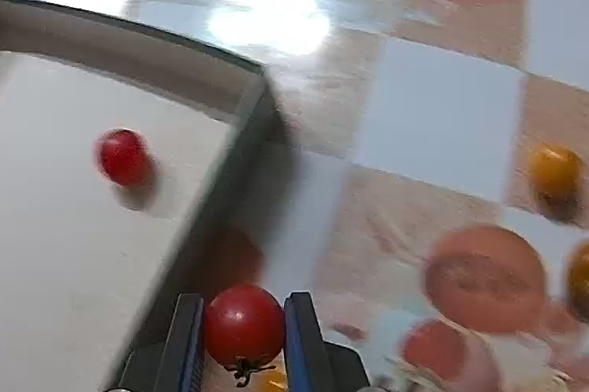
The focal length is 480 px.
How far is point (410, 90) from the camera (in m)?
0.194
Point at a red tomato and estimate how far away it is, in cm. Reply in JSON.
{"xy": [246, 330], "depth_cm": 10.4}
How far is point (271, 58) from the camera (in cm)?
21.5
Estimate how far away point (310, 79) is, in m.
0.207
